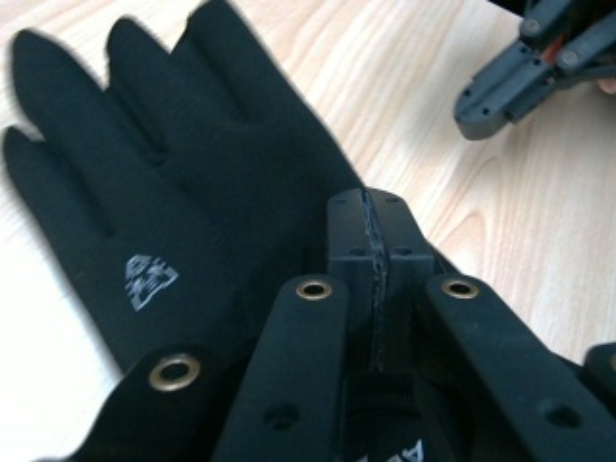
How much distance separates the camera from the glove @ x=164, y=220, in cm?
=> 15.8 cm
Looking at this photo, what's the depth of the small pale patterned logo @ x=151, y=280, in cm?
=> 14.2 cm
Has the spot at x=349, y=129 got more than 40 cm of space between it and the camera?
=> no
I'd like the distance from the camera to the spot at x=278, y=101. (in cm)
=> 18.9 cm
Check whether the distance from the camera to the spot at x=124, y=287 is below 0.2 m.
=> yes
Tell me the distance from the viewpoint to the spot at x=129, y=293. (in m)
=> 0.139 m
